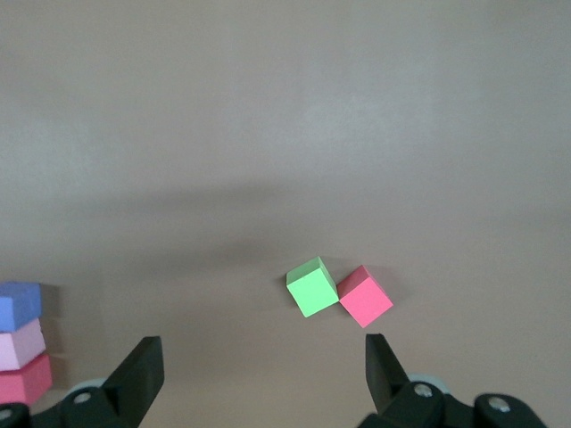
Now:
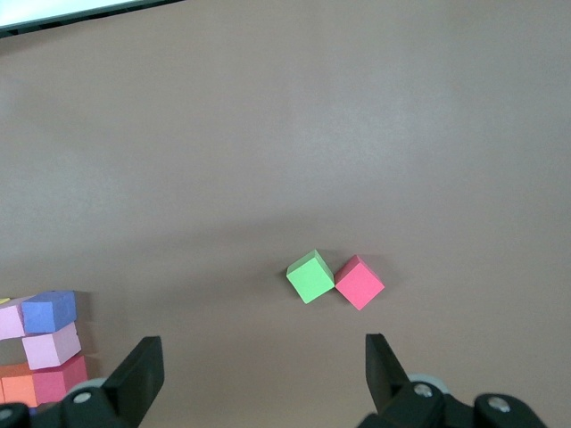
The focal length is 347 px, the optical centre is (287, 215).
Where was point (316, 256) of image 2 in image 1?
[320, 266]
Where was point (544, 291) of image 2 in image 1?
[555, 316]
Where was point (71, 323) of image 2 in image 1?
[35, 319]
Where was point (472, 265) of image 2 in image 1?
[484, 284]
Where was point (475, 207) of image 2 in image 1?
[495, 223]
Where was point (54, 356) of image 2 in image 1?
[13, 358]
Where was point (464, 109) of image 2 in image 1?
[497, 115]
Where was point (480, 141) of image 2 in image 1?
[510, 152]
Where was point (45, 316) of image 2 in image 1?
[3, 314]
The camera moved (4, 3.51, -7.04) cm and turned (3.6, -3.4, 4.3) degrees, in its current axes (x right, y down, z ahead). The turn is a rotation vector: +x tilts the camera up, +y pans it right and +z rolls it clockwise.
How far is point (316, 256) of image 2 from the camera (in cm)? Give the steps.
Same point in image 1: (320, 266)
Lens distortion: small
Corrected for the turn = (320, 266) rotated by (-3.6, 3.4, -4.3) degrees = (346, 286)
Parallax in x = 346 − 316 = 30 px
Pixels from centre = 346 − 287 = 59 px
Depth = (focal length × move right − pixels from centre × move ahead) ÷ parallax = (347 × 4 − 59 × (-7.04)) ÷ 30 = (1388 − (-415.36)) ÷ 30 = 1803.36 ÷ 30 = 60.1 cm
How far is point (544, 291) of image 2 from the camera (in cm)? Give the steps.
Same point in image 1: (555, 316)
Lens distortion: small
Corrected for the turn = (555, 316) rotated by (-3.6, 3.4, -4.3) degrees = (604, 323)
Parallax in x = 604 − 544 = 60 px
Pixels from centre = 604 − 287 = 317 px
Depth = (focal length × move right − pixels from centre × move ahead) ÷ parallax = (347 × 4 − 317 × (-7.04)) ÷ 60 = (1388 − (-2231.68)) ÷ 60 = 3619.68 ÷ 60 = 60.3 cm
